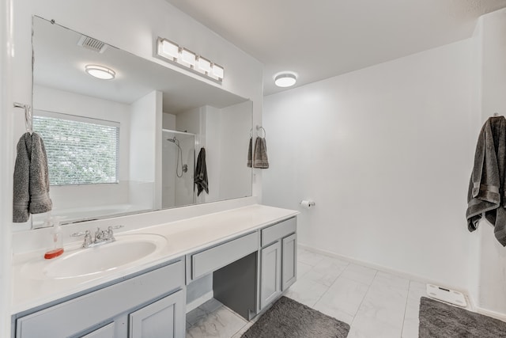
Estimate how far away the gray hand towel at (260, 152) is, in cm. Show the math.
Edges: (261, 137), (260, 169)
Physical span: about 37.7 cm
Span in pixels = sqrt((261 - 260)^2 + (169 - 137)^2) = 32 px
Focal length: about 210 px
Distance from the camera = focal length * physical span / span in pixels = 210 * 37.7 / 32 = 247.4 cm
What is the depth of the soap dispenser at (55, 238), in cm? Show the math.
Edges: (58, 218), (46, 259)
Physical span: about 22.3 cm
Span in pixels = sqrt((58 - 46)^2 + (259 - 218)^2) = 43 px
Distance from the camera = focal length * physical span / span in pixels = 210 * 22.3 / 43 = 108.9 cm
